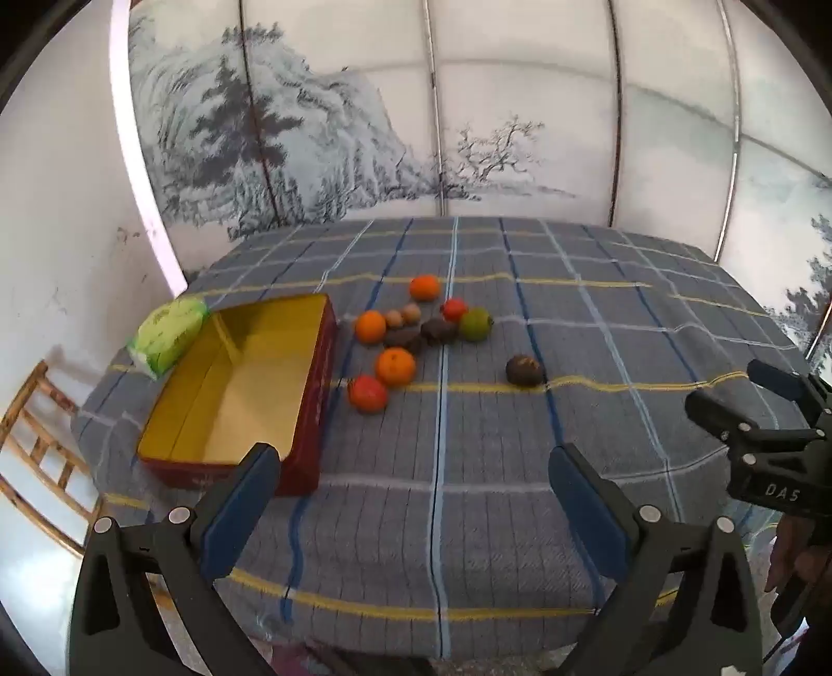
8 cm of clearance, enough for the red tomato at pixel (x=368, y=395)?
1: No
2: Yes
2
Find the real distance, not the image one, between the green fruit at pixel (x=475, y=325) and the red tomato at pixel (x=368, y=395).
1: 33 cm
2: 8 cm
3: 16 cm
3
